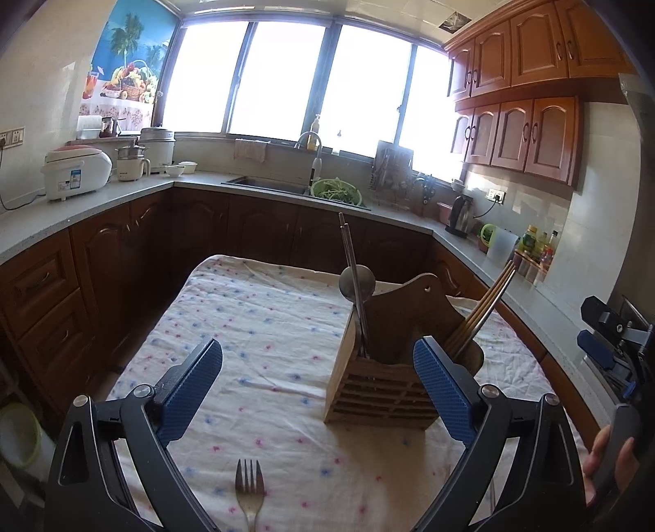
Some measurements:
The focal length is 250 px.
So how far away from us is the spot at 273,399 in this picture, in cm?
I'd say 28.0 centimeters.
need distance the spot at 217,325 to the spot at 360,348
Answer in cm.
Just about 25.0 centimeters.
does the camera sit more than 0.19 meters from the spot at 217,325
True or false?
True
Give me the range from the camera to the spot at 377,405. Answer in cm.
Approximately 24.1 centimeters.
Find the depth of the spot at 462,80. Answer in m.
That's 1.142 meters.
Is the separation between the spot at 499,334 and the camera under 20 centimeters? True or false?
False
